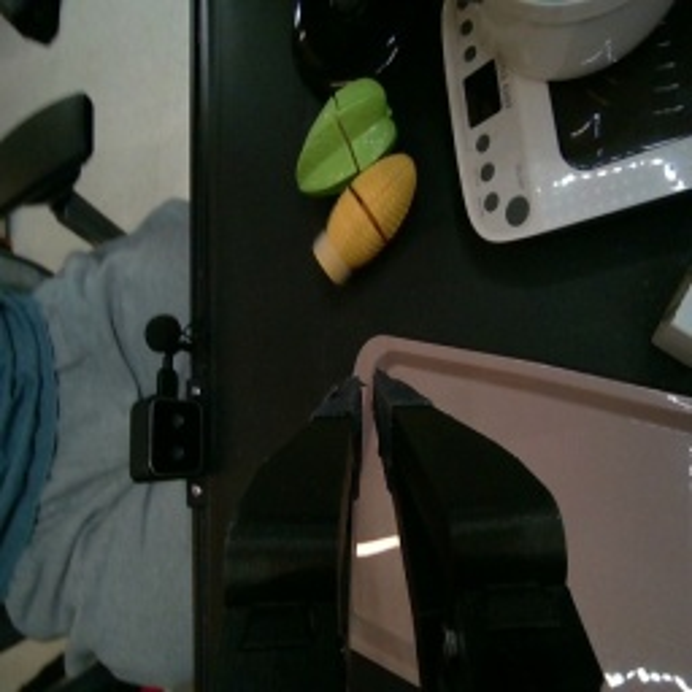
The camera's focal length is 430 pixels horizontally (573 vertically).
Depth of the corn at [360, 220] from the viewer?
(a) 7.6 inches
(b) 10.7 inches
(c) 15.1 inches
Answer: (b) 10.7 inches
Depth of the counter at [274, 355] from the viewer?
(a) 6.2 inches
(b) 3.1 inches
(c) 1.5 inches
(d) 12.5 inches
Answer: (d) 12.5 inches
Depth of the spot at pixel [239, 244] from the viewer?
(a) 8.3 inches
(b) 13.7 inches
Answer: (b) 13.7 inches
